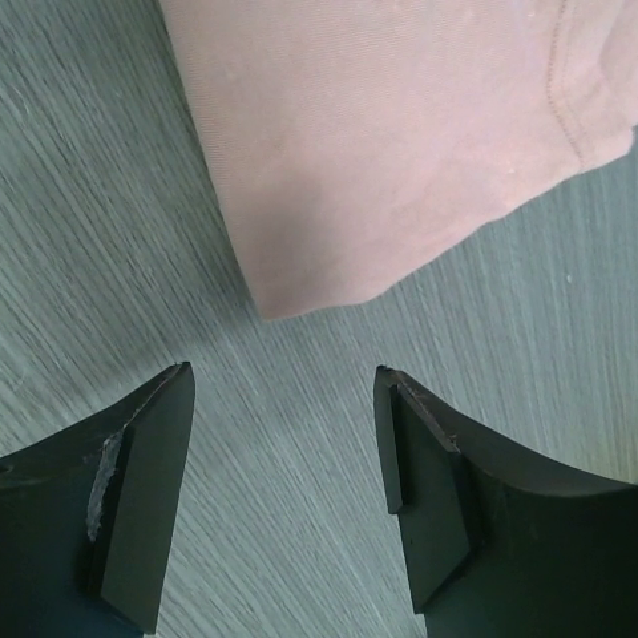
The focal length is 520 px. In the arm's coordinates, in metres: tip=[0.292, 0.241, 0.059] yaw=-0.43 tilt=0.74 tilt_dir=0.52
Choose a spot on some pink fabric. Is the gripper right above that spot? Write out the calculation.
Pink fabric: at (371, 129)
Spot straight below the gripper: (229, 335)
Offset right in the picture ~ 0.048 m
Offset up in the picture ~ 0.070 m
Picture right, in the arm's axes = (cos(yaw), sin(yaw)) = (cos(-0.43), sin(-0.43)) = (0.909, -0.417)
Picture up, in the arm's axes = (-sin(yaw), cos(yaw)) = (0.417, 0.909)
Move = offset right * picture right + offset up * picture up = 0.048 * (0.909, -0.417) + 0.070 * (0.417, 0.909) = (0.073, 0.044) m
Target = tip + move = (0.292, 0.241) + (0.073, 0.044) = (0.365, 0.285) m
Length of the move = sqrt(0.073**2 + 0.044**2) = 0.085 m
Lined up (within 0.02 m)? 0.085 >= 0.02, so no
